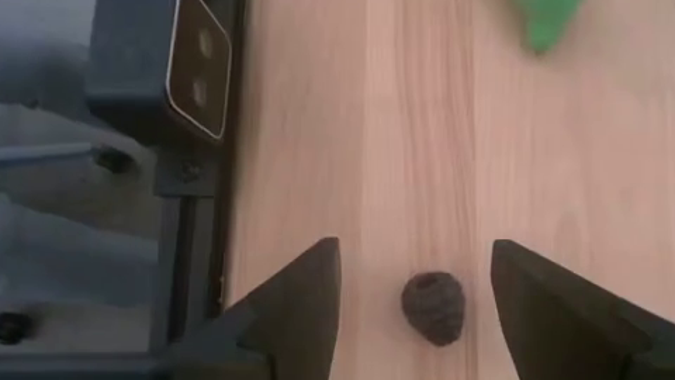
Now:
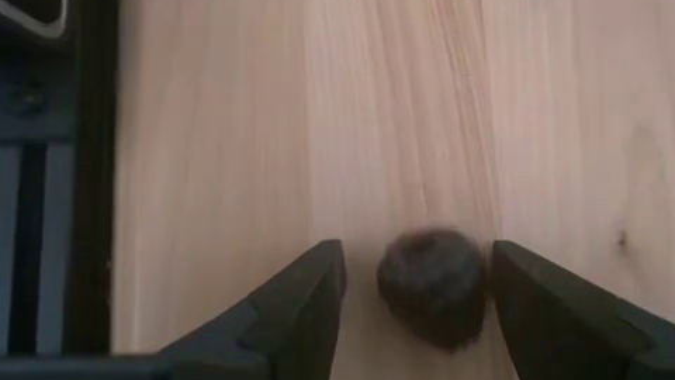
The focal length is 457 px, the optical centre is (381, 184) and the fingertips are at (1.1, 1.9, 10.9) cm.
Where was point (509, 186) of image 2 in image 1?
[483, 249]
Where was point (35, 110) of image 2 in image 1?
[195, 178]
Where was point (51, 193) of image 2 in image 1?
[199, 229]
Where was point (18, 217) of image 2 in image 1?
[179, 243]
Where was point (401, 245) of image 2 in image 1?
[415, 280]
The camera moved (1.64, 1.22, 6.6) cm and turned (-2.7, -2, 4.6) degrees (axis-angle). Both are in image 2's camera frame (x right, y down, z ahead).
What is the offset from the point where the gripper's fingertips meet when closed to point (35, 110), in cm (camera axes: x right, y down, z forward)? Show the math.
In image 1: (195, 178)
Lens distortion: small
Without the rotation = (195, 178) rotated by (2.7, 2, -4.6) degrees = (212, 171)
Disparity in x = 212 − 35 = 177 px
Pixels from centre = 212 − 381 = -169 px
Depth = (focal length × move right − pixels from centre × move ahead) / disparity = (457 × 1.64 − (-169) × 6.6) / 177 = (749.48 − (-1115.4)) / 177 = 1864.88 / 177 = 10.5 cm
Right of the camera = (x − centre x) × depth / focal length = (35 − 381) × 10.5 / 457 = -7.9 cm
Down from the camera = (y − centre y) × depth / focal length = (110 − 184) × 10.5 / 457 = -1.7 cm
From the fingertips = (right, down, depth) − fingertips = (-7.9, -1.7, 10.5) − (1.1, 1.9, 10.9) = (-9.0, -3.6, -0.4) cm
Between the fingers? no
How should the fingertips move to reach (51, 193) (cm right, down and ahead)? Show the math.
In image 1: (199, 229)
Lens distortion: small
Without the rotation = (199, 229) rotated by (2.7, 2, -4.6) degrees = (221, 220)
Disparity in x = 221 − 51 = 170 px
Pixels from centre = 221 − 381 = -160 px
Depth = (focal length × move right − pixels from centre × move ahead) / disparity = (457 × 1.64 − (-160) × 6.6) / 170 = (749.48 − (-1056)) / 170 = 1805.48 / 170 = 10.6 cm
Right of the camera = (x − centre x) × depth / focal length = (51 − 381) × 10.6 / 457 = -7.7 cm
Down from the camera = (y − centre y) × depth / focal length = (193 − 184) × 10.6 / 457 = 0.2 cm
From the fingertips = (right, down, depth) − fingertips = (-7.7, 0.2, 10.6) − (1.1, 1.9, 10.9) = (-8.8, -1.7, -0.3) cm
Between the fingers? no
